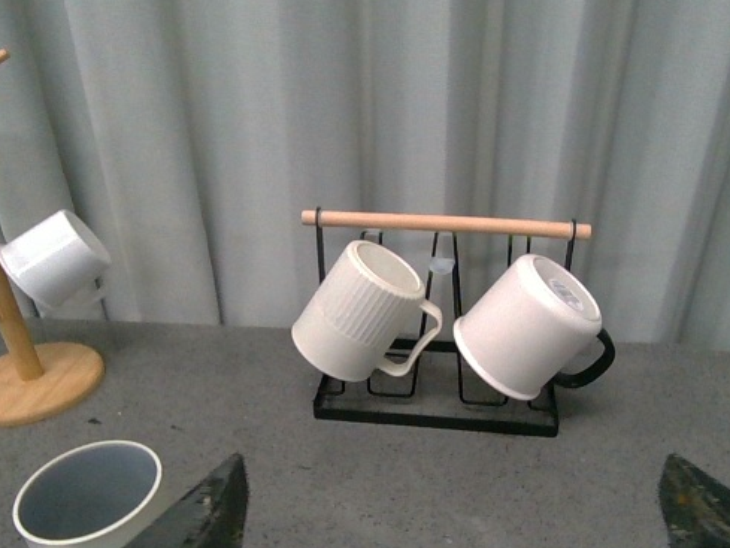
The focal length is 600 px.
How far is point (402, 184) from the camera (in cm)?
62.4
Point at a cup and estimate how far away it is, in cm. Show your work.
Position in the image: (370, 294)
Edge pixels: (332, 375), (408, 266)
Apparent span = sqrt((408 - 332)**2 + (375 - 266)**2) = 133 px
Real span ~ 11.3 cm
Depth = focal length * real span / apparent span = 600 * 11.3 / 133 = 51.0 cm
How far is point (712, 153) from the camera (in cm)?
57.1
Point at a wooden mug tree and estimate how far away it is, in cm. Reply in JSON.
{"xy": [36, 381], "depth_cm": 59.1}
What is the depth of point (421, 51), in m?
0.55
